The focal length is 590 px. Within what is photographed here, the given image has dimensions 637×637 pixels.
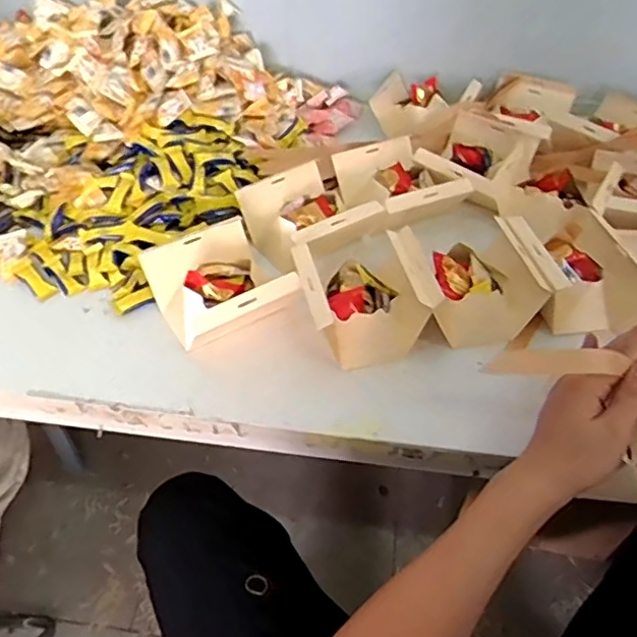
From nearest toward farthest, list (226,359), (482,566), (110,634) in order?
(482,566) < (226,359) < (110,634)

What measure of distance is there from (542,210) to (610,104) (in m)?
0.323

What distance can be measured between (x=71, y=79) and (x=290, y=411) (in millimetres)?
661

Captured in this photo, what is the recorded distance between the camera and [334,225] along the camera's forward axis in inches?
27.06

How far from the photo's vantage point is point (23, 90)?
3.036ft

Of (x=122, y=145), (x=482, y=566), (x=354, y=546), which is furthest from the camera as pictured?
(x=354, y=546)

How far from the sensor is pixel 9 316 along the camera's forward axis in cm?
67.6

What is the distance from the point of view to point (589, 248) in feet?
2.248

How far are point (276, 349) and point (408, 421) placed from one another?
160 millimetres

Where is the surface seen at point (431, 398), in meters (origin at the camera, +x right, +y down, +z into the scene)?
(0.118, 0.083, 0.605)

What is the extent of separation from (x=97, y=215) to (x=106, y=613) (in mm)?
787

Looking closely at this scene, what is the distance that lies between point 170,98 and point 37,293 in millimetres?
338

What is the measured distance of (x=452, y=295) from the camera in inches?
25.35

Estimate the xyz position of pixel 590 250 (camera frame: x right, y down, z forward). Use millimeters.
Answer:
(321, -80, 684)

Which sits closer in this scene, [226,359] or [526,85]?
[226,359]

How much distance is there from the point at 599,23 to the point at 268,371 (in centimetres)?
77.6

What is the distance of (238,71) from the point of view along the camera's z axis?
2.981 feet

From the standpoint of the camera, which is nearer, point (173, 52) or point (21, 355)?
point (21, 355)

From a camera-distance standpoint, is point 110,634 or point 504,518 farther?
point 110,634

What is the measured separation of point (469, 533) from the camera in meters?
0.434

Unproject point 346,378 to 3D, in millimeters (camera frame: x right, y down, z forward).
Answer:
(29, 61, 601)

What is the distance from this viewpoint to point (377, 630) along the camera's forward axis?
42.0cm

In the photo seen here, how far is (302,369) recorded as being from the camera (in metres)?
0.612
